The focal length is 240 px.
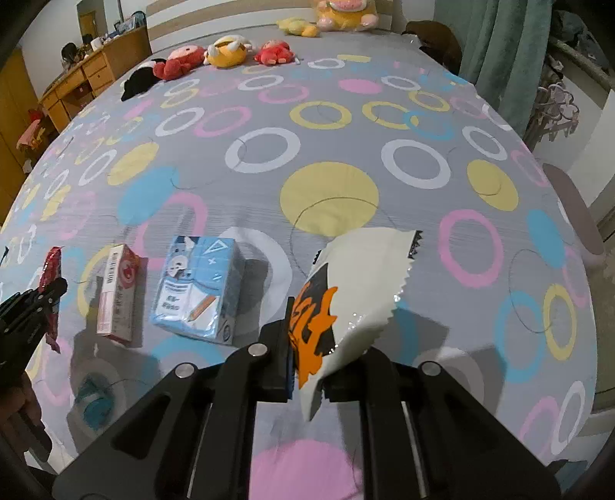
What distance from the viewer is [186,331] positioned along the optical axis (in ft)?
0.497

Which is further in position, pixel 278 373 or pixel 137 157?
pixel 137 157

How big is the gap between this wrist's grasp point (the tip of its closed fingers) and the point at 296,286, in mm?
80

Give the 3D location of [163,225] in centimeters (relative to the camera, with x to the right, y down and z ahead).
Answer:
(-17.3, -2.6, 24.6)

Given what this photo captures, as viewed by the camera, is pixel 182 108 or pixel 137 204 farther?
pixel 182 108

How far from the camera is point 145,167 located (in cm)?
30.7

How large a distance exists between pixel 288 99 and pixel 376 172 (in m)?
0.253

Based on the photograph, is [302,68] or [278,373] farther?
[302,68]

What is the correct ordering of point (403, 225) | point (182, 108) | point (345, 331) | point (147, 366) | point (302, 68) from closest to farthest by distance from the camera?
1. point (345, 331)
2. point (147, 366)
3. point (403, 225)
4. point (182, 108)
5. point (302, 68)

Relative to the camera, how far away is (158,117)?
1.323ft

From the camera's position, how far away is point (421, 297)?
19.9 cm

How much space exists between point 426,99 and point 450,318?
1.559ft

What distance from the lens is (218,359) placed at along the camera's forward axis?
17.5cm

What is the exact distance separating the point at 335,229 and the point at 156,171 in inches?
11.22

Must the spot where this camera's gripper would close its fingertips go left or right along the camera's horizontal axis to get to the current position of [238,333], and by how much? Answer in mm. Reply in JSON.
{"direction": "left", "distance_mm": 60}

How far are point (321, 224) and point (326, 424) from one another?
0.186 m

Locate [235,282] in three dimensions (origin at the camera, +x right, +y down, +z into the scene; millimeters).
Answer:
(-61, 29, 191)

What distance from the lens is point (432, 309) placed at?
0.192 m

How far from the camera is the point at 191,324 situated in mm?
153

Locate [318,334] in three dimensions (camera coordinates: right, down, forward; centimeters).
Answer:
(0.3, 2.6, 6.8)

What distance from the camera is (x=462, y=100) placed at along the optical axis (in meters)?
0.425

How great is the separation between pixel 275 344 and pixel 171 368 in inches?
6.22

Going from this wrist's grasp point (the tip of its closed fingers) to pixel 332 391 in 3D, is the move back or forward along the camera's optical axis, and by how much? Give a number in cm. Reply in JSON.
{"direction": "back", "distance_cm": 6.6}

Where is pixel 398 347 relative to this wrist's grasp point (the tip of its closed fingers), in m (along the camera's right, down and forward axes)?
(0.075, 0.049, 0.049)

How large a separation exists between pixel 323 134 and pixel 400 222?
17.9 cm

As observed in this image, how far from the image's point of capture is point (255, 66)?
537mm

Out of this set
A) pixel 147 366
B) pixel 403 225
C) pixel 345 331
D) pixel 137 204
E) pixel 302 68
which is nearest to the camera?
pixel 345 331
